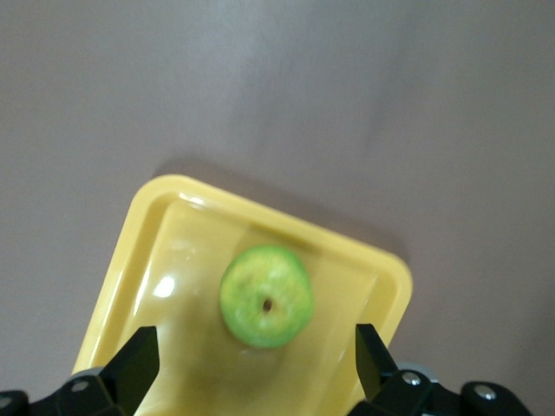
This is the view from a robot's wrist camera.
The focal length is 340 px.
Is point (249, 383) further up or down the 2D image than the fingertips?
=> down
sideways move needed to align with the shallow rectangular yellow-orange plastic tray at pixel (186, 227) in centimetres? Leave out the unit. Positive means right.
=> -7.3
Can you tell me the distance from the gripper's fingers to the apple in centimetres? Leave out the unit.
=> 9.2
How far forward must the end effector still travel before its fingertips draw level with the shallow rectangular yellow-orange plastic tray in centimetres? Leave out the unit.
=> 14.5
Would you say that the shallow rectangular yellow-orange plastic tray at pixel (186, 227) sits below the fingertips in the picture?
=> no
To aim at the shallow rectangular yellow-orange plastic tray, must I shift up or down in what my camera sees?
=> up
